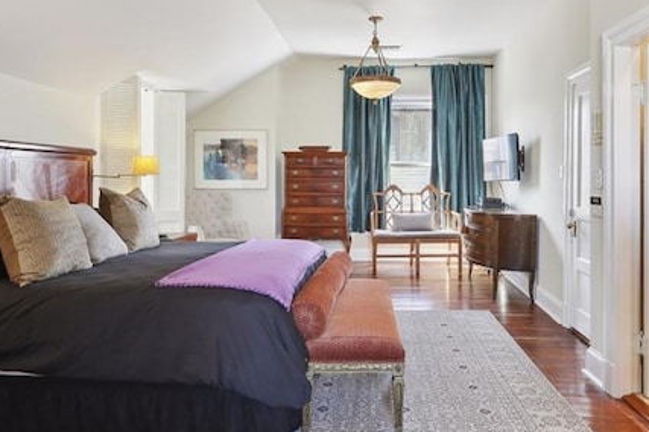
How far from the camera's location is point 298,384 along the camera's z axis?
217 cm

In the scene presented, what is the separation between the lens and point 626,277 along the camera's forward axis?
2528 mm

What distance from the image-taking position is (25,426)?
2.29 metres

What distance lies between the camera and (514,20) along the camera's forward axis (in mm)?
4459

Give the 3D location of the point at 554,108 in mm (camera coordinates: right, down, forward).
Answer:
(2169, -1012, 4040)

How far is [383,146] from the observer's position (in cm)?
643

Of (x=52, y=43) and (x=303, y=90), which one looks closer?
(x=52, y=43)

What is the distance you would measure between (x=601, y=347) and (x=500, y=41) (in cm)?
394

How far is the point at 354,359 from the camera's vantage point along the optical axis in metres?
2.25

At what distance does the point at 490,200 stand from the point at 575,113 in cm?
167

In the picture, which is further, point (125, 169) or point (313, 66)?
point (313, 66)

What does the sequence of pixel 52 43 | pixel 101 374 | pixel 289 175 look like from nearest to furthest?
1. pixel 101 374
2. pixel 52 43
3. pixel 289 175

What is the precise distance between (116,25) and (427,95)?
4.25m

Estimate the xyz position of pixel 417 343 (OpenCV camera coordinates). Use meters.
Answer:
(0.71, 0.94, 3.49)

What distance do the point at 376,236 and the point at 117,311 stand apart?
3.83 meters

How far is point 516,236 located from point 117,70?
161 inches

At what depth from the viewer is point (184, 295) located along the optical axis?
85.0 inches

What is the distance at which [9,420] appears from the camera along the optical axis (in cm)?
229

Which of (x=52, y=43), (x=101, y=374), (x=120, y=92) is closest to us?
(x=101, y=374)

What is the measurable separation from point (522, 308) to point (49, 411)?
380 centimetres

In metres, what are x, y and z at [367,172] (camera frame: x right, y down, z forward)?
(0.63, -0.64, 6.51)

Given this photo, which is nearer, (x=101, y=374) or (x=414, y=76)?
(x=101, y=374)

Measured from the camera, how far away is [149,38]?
3957 millimetres
